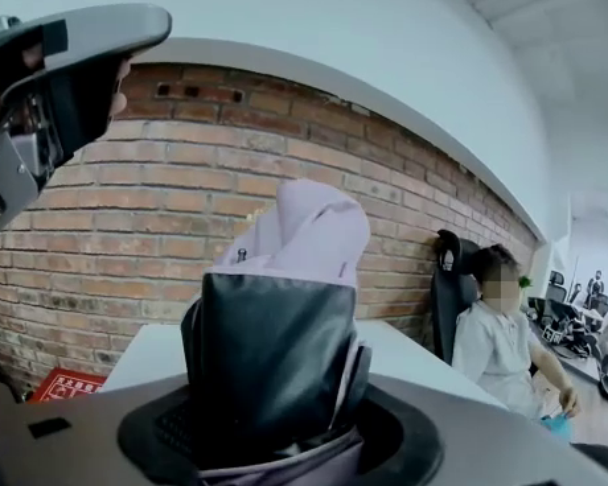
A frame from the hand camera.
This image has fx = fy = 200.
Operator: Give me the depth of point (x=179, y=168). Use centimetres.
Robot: Maybe 43.1 cm.
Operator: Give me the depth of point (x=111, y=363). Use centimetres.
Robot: Maybe 37.1 cm.
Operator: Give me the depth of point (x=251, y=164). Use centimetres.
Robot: Maybe 49.9 cm.
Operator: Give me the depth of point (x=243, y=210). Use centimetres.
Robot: Maybe 50.4 cm.
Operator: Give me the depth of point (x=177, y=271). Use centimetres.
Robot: Maybe 45.0 cm.
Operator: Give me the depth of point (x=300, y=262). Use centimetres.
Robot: Maybe 6.9 cm.
